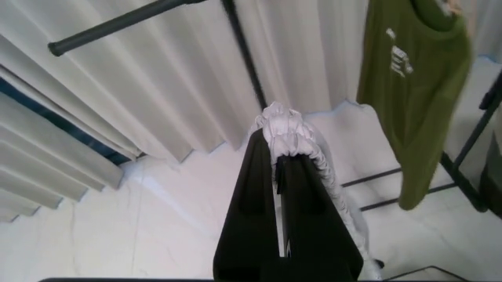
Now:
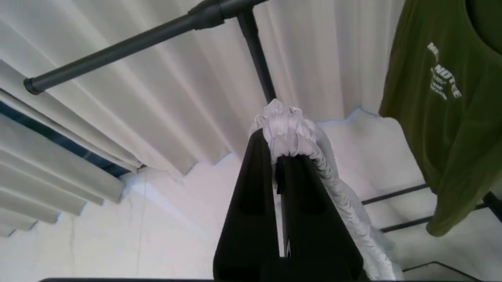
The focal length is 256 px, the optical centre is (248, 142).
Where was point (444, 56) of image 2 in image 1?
[398, 38]
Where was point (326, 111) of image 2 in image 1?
[315, 103]
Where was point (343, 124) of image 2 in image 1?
[331, 115]
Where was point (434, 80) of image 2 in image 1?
[393, 60]
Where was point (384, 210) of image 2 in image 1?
[364, 191]
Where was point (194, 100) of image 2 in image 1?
[191, 89]
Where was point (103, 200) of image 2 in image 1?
[104, 187]
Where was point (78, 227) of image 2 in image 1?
[79, 212]
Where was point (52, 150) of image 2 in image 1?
[57, 135]
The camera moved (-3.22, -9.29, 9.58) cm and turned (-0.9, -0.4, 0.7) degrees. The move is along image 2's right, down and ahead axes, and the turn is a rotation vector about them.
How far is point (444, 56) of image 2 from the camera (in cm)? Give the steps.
Same point in image 1: (398, 38)
Lens distortion: small
With the camera's turn undone = (398, 38) rotated by (0.9, 0.4, -0.7) degrees = (400, 31)
Parallax in x = 400 - 444 = -44 px
Pixels from centre = 400 - 248 = 152 px
Depth = (focal length * move right - pixels from centre * move ahead) / parallax = (256 * (-3.22) - 152 * 9.58) / (-44) = (-824.32 - 1456.16) / (-44) = -2280.48 / (-44) = 51.8 cm
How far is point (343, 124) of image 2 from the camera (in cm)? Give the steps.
Same point in image 1: (331, 115)
Lens distortion: small
With the camera's turn undone = (331, 115) rotated by (0.9, 0.4, -0.7) degrees = (333, 110)
Parallax in y = 110 - 124 = -14 px
Pixels from centre = 110 - 142 = -32 px
Depth = (focal length * move down - pixels from centre * move ahead) / parallax = (256 * (-9.29) - (-32) * 9.58) / (-14) = (-2378.24 - (-306.56)) / (-14) = -2071.68 / (-14) = 148.0 cm
